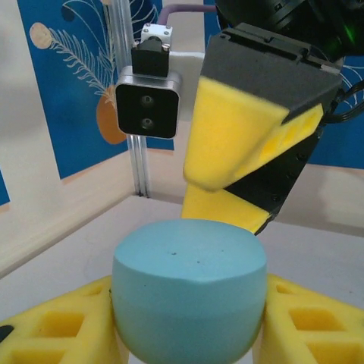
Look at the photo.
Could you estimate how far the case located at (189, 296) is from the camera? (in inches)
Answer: 2.3 in or so.
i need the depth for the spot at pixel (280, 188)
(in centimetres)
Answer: Roughly 18.7 cm.
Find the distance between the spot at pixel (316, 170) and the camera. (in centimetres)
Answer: Roughly 68.3 cm.
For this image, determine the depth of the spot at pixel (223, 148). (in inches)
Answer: 4.1 in.
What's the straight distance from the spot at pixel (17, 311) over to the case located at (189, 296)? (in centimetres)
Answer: Roughly 55.1 cm in a straight line.
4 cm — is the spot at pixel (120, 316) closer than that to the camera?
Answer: No.
